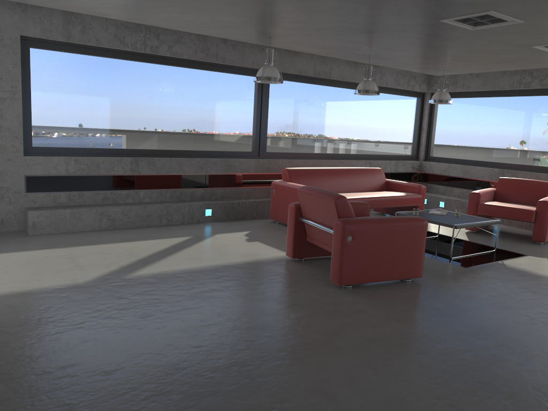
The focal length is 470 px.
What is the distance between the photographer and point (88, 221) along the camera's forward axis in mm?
6369

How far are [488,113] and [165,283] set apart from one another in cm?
770

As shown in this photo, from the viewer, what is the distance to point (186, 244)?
5.95 m

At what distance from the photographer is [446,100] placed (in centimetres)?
802

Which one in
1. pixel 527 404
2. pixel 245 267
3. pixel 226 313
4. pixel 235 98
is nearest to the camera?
pixel 527 404

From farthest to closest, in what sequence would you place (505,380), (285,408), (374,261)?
(374,261), (505,380), (285,408)

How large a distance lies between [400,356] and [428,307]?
1.10 metres

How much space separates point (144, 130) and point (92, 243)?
210 cm

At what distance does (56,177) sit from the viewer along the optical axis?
6351mm

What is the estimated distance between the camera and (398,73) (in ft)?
31.9

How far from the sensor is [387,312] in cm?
402

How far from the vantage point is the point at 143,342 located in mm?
3216

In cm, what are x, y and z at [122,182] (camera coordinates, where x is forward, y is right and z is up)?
(687, -219, 33)

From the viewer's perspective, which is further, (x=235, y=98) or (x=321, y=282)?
(x=235, y=98)

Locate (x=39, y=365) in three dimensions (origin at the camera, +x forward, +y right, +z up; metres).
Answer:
(2.84, -1.40, -0.96)

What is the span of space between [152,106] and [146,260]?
9.43ft

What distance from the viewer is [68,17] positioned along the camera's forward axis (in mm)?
6126

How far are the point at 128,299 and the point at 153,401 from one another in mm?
1568

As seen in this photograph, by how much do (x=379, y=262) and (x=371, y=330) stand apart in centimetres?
113

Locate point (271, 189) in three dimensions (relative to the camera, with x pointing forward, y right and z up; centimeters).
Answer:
(838, -5, 29)

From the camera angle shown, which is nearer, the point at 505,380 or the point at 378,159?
the point at 505,380

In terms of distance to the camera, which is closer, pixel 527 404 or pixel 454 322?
pixel 527 404

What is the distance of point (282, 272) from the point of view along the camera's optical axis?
4977 mm
